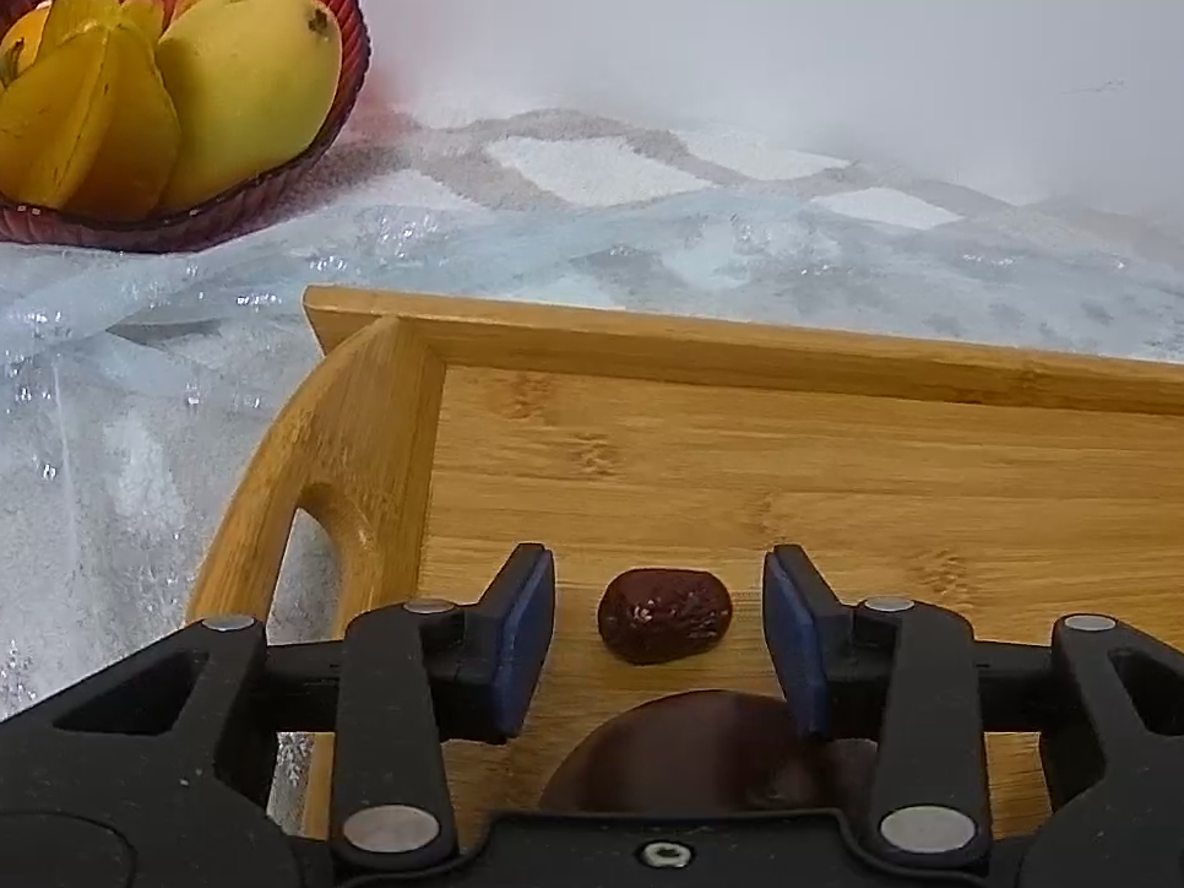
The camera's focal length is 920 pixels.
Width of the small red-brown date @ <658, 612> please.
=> 2 cm
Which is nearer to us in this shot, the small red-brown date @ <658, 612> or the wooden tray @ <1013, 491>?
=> The small red-brown date
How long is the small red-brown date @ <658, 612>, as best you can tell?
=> 3 cm
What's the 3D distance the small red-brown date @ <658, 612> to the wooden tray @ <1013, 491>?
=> 13 cm
